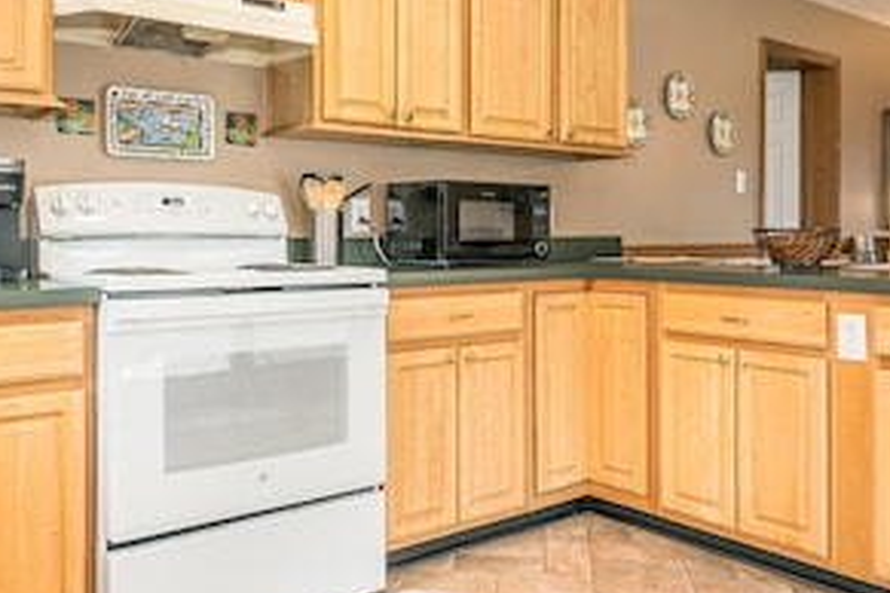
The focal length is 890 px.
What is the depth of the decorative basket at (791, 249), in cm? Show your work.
Edges: (754, 240), (840, 239)
Physical span ≈ 27.5 cm
Apparent span = √((840 - 754)² + (240 - 239)²) = 86 px
Depth = focal length × physical span / apparent span = 890 × 27.5 / 86 = 284.6 cm
